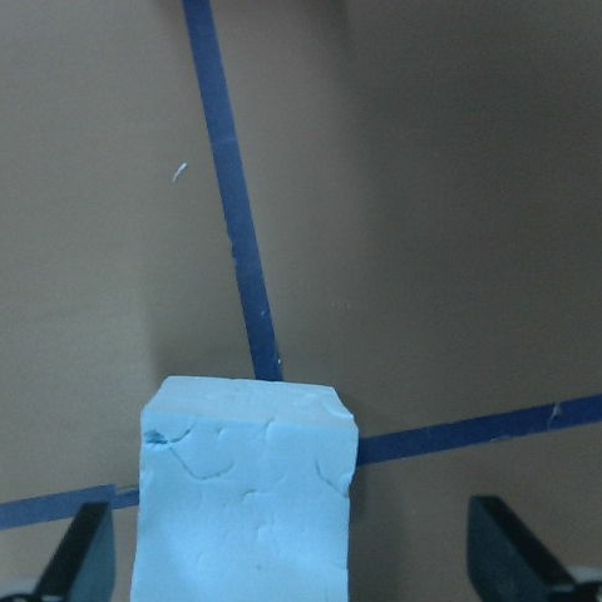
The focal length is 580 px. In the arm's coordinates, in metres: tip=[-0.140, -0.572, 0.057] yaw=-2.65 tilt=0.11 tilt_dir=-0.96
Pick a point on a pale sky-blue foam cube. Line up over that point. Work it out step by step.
Pale sky-blue foam cube: at (246, 497)
Spot straight below the gripper: (286, 511)
Offset right in the picture ≈ -0.010 m
Offset up in the picture ≈ 0.007 m
Picture right, in the arm's axes = (cos(yaw), sin(yaw)) = (cos(-2.65), sin(-2.65)) = (-0.882, -0.472)
Picture up, in the arm's axes = (-sin(yaw), cos(yaw)) = (0.472, -0.882)
Move = offset right × picture right + offset up × picture up = -0.010 × (-0.882, -0.472) + 0.007 × (0.472, -0.882) = (0.012, -0.001) m
Target = tip + move = (-0.140, -0.572) + (0.012, -0.001) = (-0.128, -0.573) m
Distance to move = √(0.012² + (-0.001)²) = 0.012 m
Lined up to begin with (within 0.02 m)? 0.012 < 0.02, so yes
